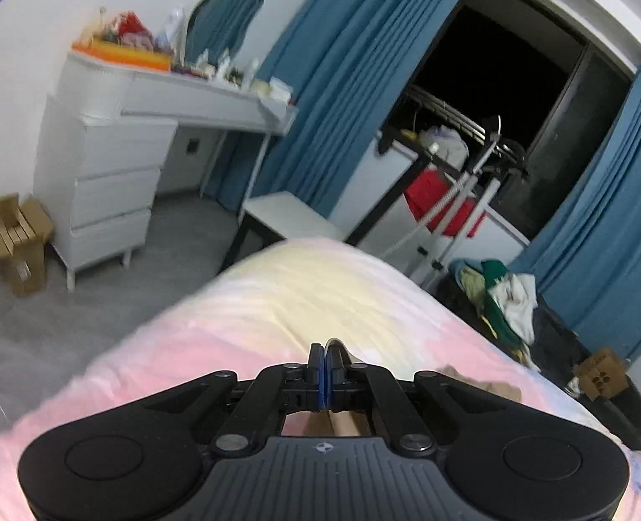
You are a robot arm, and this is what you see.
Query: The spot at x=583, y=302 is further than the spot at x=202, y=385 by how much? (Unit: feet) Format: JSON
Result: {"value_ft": 4.9}
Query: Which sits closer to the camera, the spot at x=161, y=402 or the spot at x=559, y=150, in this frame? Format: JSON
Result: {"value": "spot at x=161, y=402"}
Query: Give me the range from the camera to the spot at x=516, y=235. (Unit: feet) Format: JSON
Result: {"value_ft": 5.2}
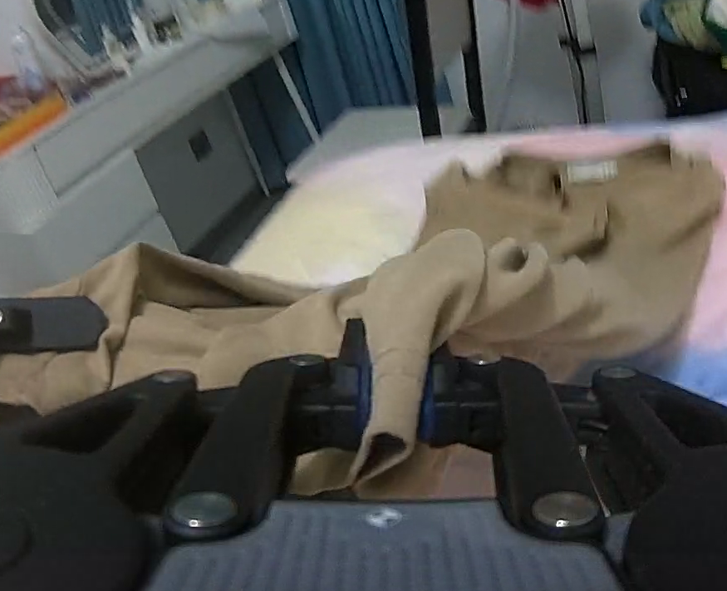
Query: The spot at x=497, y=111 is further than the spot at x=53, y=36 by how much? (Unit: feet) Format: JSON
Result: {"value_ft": 1.2}
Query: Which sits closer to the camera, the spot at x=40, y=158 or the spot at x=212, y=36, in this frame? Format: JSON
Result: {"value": "spot at x=40, y=158"}
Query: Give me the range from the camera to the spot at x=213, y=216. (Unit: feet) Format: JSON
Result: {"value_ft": 7.9}
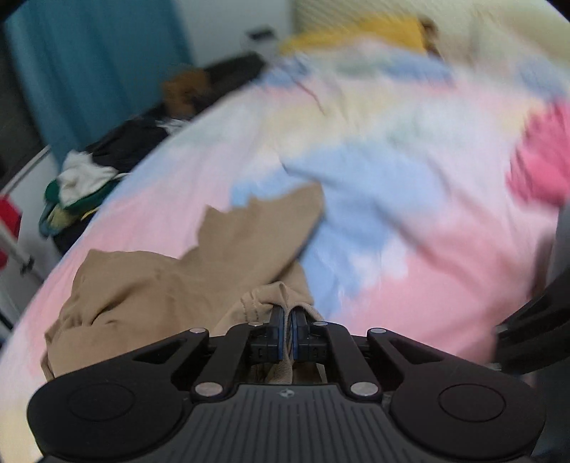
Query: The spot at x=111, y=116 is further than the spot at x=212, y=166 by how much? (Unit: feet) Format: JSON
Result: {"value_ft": 3.1}
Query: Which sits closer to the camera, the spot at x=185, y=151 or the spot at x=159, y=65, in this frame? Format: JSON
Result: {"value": "spot at x=185, y=151"}
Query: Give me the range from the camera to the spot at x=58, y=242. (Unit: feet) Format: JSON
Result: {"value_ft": 3.3}
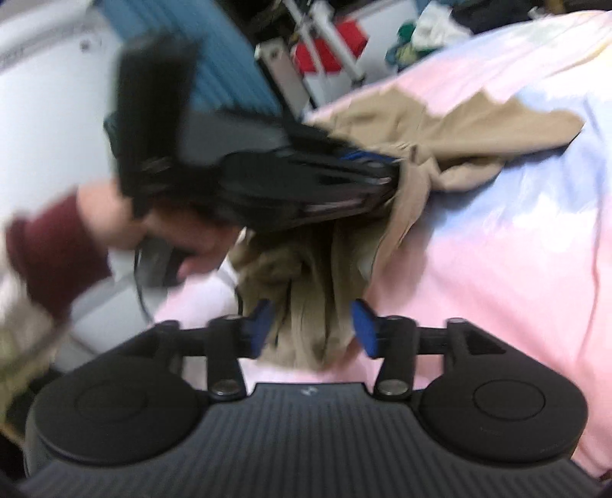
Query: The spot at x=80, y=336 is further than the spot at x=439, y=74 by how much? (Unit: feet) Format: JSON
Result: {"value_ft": 2.2}
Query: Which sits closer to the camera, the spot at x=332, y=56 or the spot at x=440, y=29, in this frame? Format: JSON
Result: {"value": "spot at x=440, y=29"}
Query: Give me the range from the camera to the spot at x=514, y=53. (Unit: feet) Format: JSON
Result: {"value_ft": 1.1}
